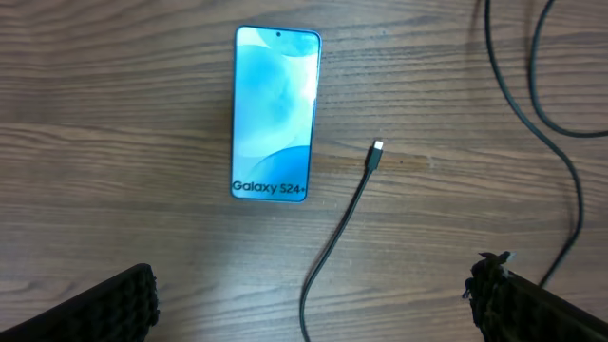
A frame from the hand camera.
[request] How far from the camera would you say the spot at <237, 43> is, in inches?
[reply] 10.4 inches
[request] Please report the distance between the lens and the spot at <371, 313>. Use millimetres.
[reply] 354 millimetres
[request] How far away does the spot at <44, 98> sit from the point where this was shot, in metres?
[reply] 0.271 metres
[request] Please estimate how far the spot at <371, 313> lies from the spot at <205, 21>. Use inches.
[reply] 13.6 inches
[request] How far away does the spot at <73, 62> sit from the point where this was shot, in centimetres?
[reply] 26.5 centimetres
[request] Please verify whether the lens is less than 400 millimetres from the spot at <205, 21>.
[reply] Yes
